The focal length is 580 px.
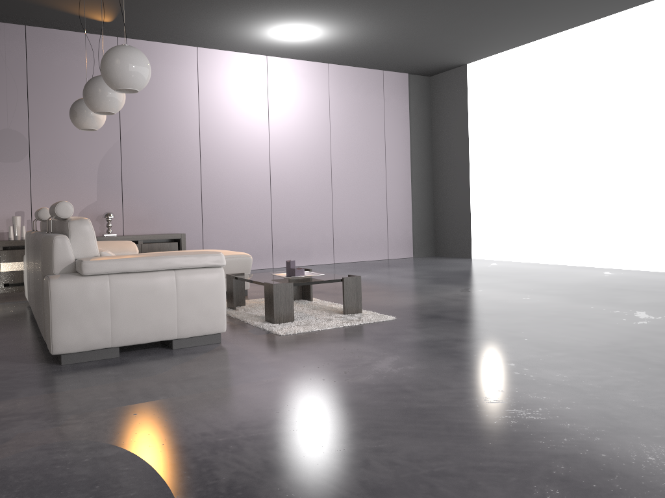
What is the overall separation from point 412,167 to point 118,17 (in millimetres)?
4966

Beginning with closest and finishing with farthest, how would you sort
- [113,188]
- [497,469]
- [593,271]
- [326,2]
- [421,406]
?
[497,469] < [421,406] < [326,2] < [593,271] < [113,188]

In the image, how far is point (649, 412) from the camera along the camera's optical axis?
2031 mm

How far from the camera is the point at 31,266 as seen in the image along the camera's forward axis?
4088mm

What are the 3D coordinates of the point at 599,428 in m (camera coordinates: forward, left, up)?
(1.89, -0.88, -0.69)

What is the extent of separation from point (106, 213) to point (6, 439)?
5135 mm

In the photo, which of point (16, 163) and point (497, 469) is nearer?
point (497, 469)

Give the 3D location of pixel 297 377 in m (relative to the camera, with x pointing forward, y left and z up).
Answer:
(2.59, 0.16, -0.71)

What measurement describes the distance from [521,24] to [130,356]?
6.10 metres

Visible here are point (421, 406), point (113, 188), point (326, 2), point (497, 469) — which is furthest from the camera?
point (113, 188)

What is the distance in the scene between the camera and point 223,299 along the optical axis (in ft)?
11.0

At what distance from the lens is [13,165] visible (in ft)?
21.4

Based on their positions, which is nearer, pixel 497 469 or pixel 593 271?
pixel 497 469

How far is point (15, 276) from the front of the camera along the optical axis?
20.1 feet

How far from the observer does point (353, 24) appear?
6877 mm

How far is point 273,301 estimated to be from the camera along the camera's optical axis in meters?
3.83

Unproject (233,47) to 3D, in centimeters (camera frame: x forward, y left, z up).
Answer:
(763, 131, 231)

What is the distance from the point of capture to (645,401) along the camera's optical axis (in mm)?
2145

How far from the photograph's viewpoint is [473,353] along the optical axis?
2956 mm

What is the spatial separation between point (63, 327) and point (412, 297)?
114 inches

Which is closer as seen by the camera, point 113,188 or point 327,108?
point 113,188

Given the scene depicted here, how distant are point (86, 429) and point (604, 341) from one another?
8.52 ft

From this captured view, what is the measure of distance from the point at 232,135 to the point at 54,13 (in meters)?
2.54
